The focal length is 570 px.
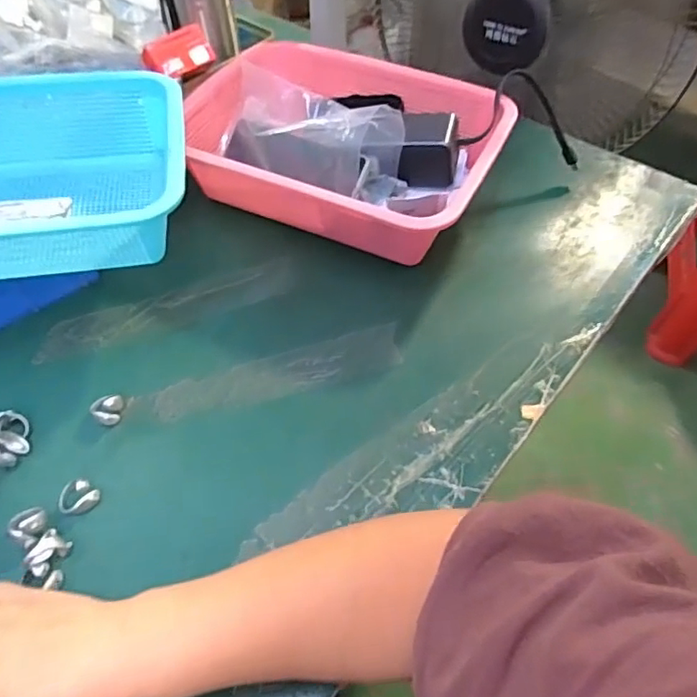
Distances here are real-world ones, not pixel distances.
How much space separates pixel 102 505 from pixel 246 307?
201mm

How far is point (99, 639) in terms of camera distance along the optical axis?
0.294 meters

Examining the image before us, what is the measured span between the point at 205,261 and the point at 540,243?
331 millimetres

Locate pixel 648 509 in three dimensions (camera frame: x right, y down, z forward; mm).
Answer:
(626, 337, 1195)

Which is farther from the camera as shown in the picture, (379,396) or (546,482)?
(546,482)

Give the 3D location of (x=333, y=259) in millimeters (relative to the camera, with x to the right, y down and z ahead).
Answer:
(-14, -85, 547)

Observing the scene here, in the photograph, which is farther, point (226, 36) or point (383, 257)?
point (226, 36)

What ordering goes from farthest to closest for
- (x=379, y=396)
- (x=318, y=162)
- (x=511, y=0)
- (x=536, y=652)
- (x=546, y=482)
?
(x=546, y=482) → (x=511, y=0) → (x=318, y=162) → (x=379, y=396) → (x=536, y=652)

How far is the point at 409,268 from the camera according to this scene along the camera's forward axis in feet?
1.756

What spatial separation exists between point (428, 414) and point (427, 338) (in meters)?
0.073

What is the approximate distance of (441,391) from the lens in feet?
1.499

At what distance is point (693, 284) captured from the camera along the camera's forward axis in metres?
1.276

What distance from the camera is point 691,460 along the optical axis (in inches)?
47.35

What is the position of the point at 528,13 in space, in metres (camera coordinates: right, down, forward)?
(0.194, -0.362, 0.619)

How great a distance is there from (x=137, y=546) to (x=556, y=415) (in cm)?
108.1

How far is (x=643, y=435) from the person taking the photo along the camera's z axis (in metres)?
1.273

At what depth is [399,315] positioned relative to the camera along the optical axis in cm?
50.3

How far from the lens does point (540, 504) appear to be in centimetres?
28.2

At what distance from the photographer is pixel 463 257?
0.552m

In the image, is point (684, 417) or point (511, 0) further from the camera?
point (684, 417)

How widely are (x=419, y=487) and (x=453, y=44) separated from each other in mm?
599

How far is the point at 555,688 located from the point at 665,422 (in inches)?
49.07

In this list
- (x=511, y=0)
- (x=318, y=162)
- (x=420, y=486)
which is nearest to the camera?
(x=420, y=486)
